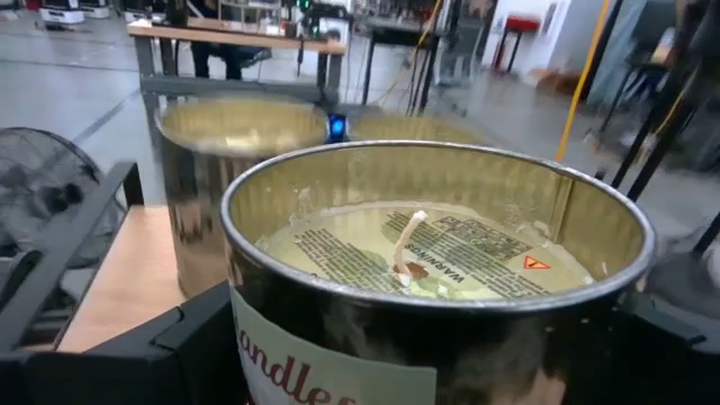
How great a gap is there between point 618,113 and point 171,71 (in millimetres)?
4511

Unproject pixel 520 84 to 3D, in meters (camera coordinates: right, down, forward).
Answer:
(2.274, -1.758, 5.227)

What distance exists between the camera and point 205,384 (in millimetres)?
68

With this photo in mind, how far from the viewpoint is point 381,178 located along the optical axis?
0.405 ft

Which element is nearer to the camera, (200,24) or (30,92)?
(200,24)

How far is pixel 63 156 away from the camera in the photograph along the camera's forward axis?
1407 millimetres

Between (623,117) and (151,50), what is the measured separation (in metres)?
4.713

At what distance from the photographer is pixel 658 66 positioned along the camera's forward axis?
3.560 metres

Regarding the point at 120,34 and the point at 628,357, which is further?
the point at 120,34

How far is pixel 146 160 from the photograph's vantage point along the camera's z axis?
2370 mm

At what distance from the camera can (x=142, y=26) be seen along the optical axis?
6.544ft

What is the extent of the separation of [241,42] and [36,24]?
15.199ft

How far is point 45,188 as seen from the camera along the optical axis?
1335 millimetres

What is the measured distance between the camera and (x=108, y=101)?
318.2cm

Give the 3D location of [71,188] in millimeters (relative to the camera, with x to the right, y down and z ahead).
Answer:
(-1129, -71, 1397)

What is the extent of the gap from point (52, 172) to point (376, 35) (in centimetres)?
209.5

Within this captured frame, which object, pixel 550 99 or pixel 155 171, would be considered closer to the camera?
pixel 155 171
